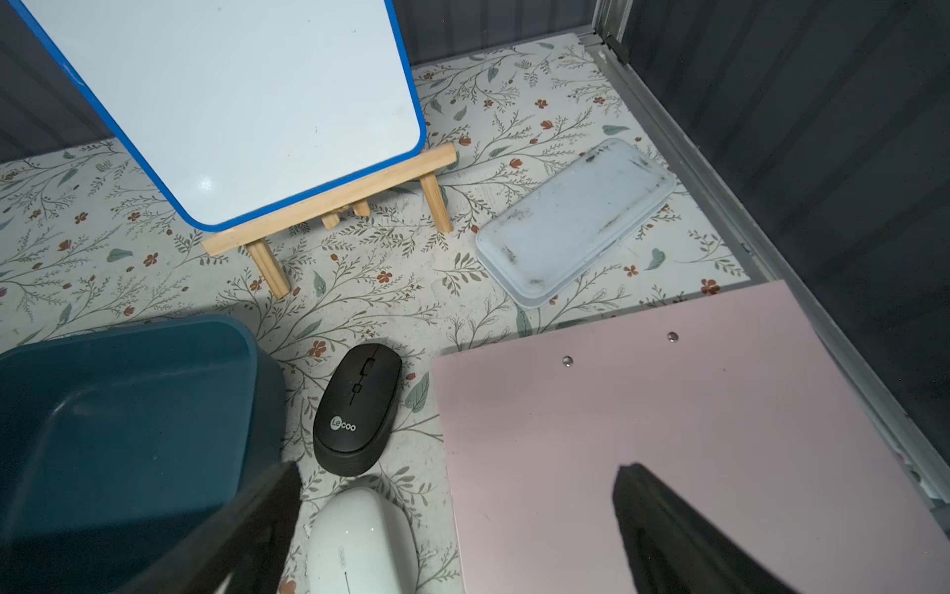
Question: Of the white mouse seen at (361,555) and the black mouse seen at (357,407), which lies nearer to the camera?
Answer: The white mouse is closest.

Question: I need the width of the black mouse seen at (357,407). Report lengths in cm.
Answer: Somewhere near 6.0 centimetres.

